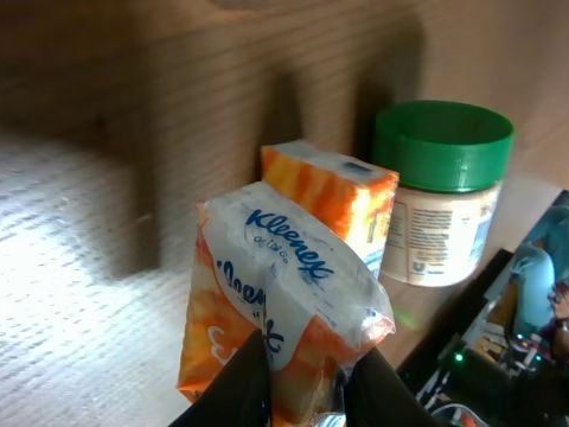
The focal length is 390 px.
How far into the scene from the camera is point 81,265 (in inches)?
4.94

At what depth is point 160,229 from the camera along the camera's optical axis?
0.141m

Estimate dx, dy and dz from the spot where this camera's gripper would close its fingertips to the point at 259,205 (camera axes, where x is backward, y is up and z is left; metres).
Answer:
(-0.008, 0.036, 0.010)

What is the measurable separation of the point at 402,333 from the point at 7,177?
354 mm

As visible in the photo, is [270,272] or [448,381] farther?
[448,381]

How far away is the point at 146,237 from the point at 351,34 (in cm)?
12.3

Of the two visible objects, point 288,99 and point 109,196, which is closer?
point 109,196

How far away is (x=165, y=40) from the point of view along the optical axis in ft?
0.385

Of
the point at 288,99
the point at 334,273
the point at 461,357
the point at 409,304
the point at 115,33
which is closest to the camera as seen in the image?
the point at 334,273

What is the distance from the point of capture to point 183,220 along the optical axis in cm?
14.6

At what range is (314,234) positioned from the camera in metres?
0.095

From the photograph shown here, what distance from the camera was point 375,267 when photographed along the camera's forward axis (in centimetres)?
15.1

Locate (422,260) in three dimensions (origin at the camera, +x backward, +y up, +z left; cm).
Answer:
(-19.1, -2.4, -7.0)

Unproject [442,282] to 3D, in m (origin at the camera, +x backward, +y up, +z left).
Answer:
(-0.199, -0.037, -0.084)

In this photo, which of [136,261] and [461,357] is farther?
[461,357]

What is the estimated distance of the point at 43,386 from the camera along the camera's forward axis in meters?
0.132

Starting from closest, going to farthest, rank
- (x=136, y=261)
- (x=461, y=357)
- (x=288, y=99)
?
1. (x=136, y=261)
2. (x=288, y=99)
3. (x=461, y=357)

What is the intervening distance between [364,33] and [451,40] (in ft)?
0.296

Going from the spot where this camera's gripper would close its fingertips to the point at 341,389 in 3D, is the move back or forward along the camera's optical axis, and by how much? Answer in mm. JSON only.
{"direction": "back", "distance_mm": 18}

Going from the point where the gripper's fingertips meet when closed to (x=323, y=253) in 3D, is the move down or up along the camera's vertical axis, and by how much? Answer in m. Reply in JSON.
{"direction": "up", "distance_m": 0.024}

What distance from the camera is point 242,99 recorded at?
14.4cm

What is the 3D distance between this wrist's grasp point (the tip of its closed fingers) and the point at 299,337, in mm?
18

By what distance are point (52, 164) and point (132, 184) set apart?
0.024 metres

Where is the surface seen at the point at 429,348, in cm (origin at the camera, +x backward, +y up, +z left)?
(-43.9, -15.7, -16.9)

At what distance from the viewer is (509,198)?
1.538ft

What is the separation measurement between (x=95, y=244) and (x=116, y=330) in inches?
1.47
